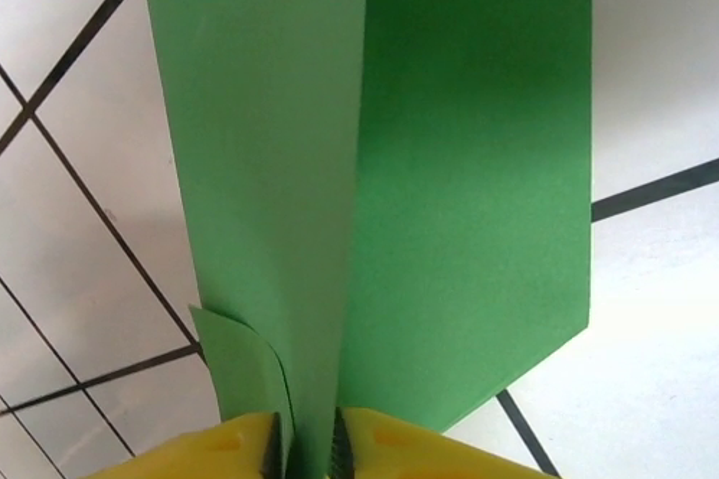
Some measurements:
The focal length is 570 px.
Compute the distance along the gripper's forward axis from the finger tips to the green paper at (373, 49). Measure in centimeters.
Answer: around 4.5 centimeters
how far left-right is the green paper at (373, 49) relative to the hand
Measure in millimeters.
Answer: 13 millimeters to the right
